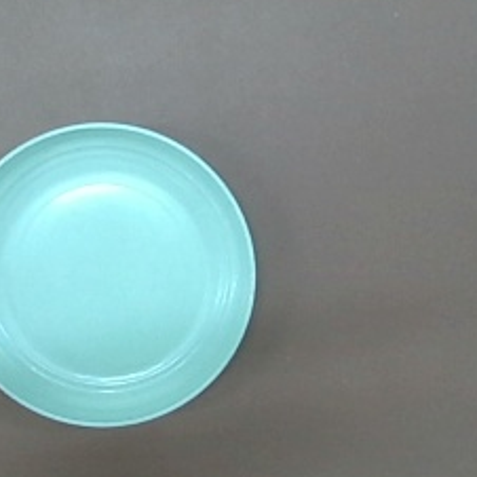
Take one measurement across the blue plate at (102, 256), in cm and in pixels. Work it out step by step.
Real size ≈ 19.6 cm
Edges: (102, 125), (102, 425)
Size in pixels = 425 − 125 = 300 px
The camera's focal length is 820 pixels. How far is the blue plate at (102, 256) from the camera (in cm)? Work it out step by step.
Distance from the camera = focal length × real size ÷ size in pixels = 820 × 19.6 ÷ 300 = 53.6 cm
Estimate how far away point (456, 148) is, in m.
0.55
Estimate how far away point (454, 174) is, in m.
0.55
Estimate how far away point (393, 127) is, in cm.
54.6
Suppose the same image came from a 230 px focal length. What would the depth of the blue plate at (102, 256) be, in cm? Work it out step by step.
Distance from the camera = focal length × real size ÷ size in pixels = 230 × 19.6 ÷ 300 = 15.0 cm
